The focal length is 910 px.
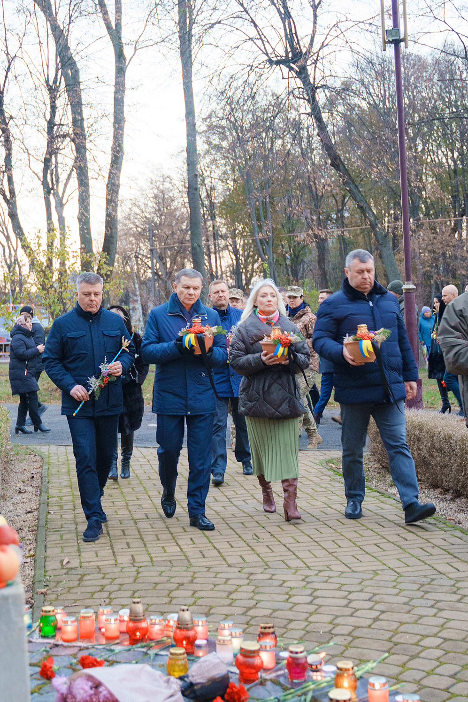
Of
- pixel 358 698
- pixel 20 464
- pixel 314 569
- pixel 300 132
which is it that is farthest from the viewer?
pixel 300 132

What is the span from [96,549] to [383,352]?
107 inches

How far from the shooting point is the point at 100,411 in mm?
7420

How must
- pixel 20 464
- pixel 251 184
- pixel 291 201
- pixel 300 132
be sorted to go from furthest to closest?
pixel 291 201 → pixel 251 184 → pixel 300 132 → pixel 20 464

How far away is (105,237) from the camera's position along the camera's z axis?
78.7 ft

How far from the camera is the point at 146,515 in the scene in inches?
324

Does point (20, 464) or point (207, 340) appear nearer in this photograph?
point (207, 340)

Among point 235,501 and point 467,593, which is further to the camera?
point 235,501

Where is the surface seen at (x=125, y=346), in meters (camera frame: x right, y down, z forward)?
(-0.94, -0.04, 7.92)

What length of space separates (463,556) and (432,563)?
288 mm

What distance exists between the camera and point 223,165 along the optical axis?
39.1 m

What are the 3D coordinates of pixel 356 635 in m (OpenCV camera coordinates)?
(0.62, 1.44, 4.82)

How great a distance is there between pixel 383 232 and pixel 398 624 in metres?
16.6

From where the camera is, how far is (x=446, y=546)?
666 cm

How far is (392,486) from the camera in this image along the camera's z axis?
9199 mm

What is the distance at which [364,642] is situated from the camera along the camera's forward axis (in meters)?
4.72

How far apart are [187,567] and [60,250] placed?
17.6 m

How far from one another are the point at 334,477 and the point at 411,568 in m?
3.75

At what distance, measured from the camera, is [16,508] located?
877cm

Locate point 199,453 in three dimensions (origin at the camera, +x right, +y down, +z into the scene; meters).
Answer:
(-0.29, 0.83, 7.52)

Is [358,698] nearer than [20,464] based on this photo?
Yes

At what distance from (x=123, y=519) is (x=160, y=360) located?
1507 millimetres

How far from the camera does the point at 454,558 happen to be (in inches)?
248
